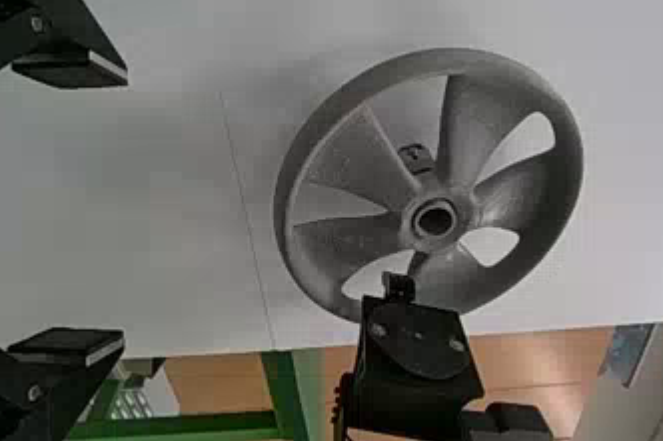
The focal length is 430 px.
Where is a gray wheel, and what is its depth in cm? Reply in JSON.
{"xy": [436, 202], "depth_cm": 37.5}
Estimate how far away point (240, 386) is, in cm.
149.2
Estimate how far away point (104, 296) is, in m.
0.590
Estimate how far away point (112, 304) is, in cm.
59.7
